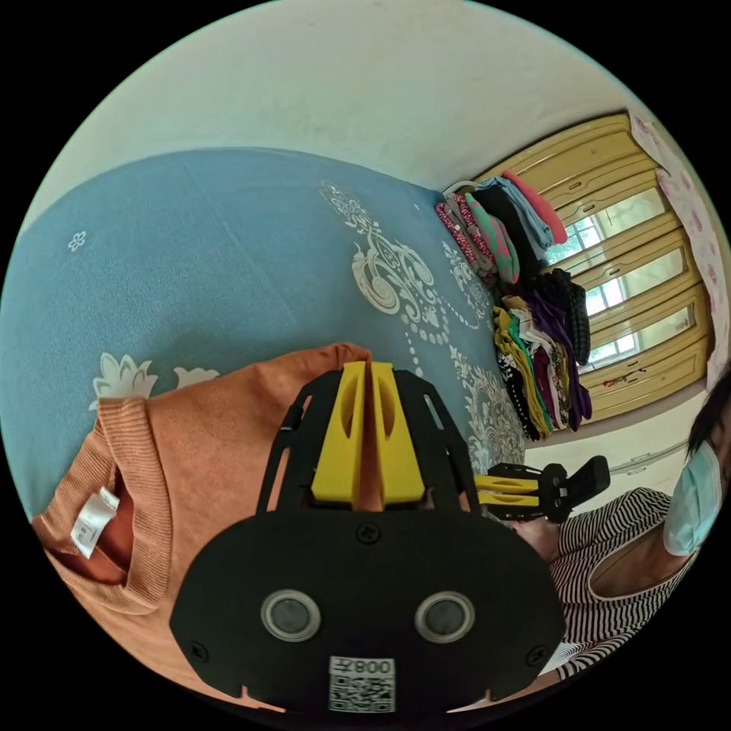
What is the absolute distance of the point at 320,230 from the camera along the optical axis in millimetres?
351

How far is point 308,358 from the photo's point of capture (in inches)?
9.67

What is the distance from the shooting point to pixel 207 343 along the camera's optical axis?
19.2cm

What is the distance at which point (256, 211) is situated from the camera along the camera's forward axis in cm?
26.7

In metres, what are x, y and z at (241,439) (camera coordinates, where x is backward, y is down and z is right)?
(-0.170, 0.061, -0.115)

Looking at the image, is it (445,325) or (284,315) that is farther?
(445,325)

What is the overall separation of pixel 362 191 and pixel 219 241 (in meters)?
0.51

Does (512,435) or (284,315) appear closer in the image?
(284,315)

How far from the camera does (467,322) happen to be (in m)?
0.69

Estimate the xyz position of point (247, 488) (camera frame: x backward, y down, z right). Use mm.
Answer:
(-163, 107, -111)

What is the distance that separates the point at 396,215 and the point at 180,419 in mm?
768

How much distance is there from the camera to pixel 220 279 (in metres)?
0.21

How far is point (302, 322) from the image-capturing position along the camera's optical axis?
10.97 inches

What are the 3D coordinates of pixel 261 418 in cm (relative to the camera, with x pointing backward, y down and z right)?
(-19.2, 4.5, -10.3)

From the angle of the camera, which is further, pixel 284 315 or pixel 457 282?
pixel 457 282

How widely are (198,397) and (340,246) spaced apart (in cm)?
36.0

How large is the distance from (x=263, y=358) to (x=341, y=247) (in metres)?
0.28

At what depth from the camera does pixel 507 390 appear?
0.81 metres

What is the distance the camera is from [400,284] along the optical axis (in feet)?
1.55

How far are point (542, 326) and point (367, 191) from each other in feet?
2.56

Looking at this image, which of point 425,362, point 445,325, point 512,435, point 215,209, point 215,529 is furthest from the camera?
point 512,435

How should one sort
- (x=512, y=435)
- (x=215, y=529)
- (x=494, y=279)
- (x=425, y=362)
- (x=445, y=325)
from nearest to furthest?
(x=215, y=529), (x=425, y=362), (x=445, y=325), (x=512, y=435), (x=494, y=279)

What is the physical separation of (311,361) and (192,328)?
144 millimetres
